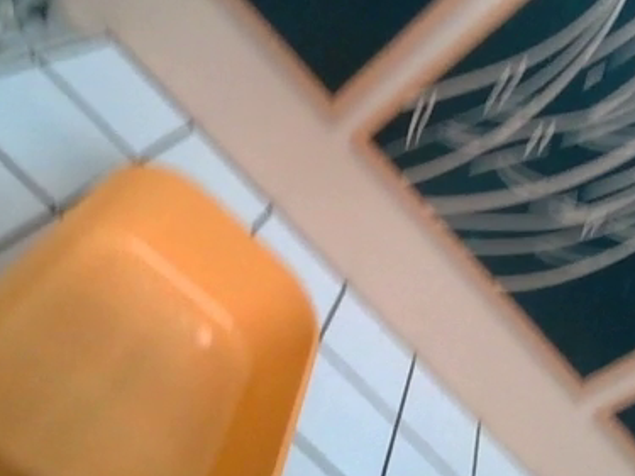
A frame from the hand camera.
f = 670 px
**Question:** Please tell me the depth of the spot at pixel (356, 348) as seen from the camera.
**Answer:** 58.6 centimetres

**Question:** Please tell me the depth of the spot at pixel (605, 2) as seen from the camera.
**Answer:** 47.8 centimetres

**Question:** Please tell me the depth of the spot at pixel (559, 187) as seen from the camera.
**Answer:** 54.1 centimetres

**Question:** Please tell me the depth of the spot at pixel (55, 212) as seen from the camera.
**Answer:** 43.4 centimetres

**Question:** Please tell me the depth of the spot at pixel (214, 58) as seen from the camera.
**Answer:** 58.3 centimetres

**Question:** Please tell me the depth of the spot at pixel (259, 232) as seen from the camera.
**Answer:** 58.4 centimetres

